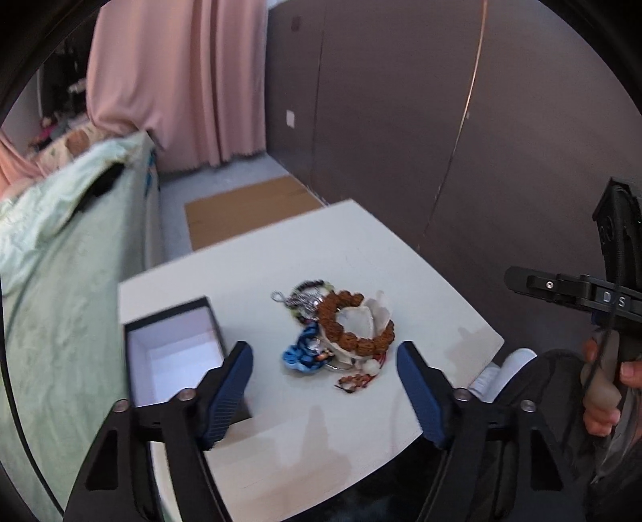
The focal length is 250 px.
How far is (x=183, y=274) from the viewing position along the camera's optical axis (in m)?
0.317

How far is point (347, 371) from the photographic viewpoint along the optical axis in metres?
0.247

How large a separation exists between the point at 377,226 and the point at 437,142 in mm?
416

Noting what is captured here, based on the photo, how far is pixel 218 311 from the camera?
284 millimetres

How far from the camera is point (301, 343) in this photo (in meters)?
0.252

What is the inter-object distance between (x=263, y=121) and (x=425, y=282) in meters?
1.636

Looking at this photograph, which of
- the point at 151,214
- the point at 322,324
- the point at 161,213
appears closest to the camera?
the point at 322,324

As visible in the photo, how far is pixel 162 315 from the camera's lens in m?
0.212

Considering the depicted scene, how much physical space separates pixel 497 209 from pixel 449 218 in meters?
0.168

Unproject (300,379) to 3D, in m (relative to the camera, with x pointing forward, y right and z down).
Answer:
(0.238, -0.023, 0.103)

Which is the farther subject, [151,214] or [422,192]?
[151,214]

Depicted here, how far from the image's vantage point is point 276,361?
0.819ft

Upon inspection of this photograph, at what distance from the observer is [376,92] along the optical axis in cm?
66.4

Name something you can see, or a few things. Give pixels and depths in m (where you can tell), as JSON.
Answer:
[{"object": "open black box", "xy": [177, 353], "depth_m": 0.236}, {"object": "white table", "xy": [281, 249], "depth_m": 0.362}, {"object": "green quilt", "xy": [60, 281]}, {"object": "silver chain", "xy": [303, 295]}]

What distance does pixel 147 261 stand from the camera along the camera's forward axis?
55.9 cm

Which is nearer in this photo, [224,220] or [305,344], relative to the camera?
[305,344]

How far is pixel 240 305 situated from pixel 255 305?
0.063 ft

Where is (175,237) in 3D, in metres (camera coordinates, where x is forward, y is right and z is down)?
(1.033, -0.713, -0.203)
